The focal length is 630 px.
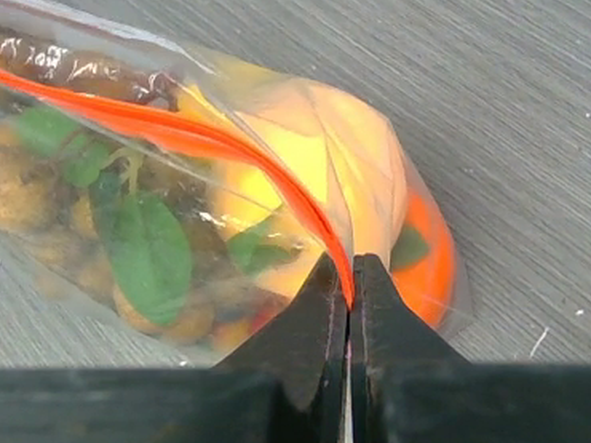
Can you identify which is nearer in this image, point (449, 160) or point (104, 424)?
point (104, 424)

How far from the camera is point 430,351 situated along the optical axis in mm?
86

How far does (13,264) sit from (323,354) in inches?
14.45

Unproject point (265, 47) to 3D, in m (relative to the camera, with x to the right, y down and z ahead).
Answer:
(-0.018, -0.112, 0.400)

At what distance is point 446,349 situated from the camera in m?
0.09

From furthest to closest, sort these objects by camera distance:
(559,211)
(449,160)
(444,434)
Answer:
(449,160)
(559,211)
(444,434)

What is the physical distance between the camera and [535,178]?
326 millimetres

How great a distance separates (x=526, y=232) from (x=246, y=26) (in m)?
0.22

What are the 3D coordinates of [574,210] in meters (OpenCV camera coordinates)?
(0.146, -0.006, 0.316)

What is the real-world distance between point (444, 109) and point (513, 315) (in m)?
0.12

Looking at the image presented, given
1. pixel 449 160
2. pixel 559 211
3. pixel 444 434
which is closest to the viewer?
pixel 444 434

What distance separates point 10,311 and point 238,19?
23.0cm

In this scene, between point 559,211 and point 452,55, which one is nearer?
point 559,211

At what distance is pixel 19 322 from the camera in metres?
0.39

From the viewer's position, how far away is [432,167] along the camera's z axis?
0.35 metres

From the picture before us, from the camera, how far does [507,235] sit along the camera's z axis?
1.058ft

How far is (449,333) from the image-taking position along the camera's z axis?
317 mm

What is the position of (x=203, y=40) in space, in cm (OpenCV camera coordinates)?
(-6.0, -11.9, 41.5)

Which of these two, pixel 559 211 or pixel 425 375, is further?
pixel 559 211

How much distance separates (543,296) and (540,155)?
3.02 inches

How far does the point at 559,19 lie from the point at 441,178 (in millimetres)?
119

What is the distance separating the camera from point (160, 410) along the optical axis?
1.38 inches

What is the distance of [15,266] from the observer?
0.41 m
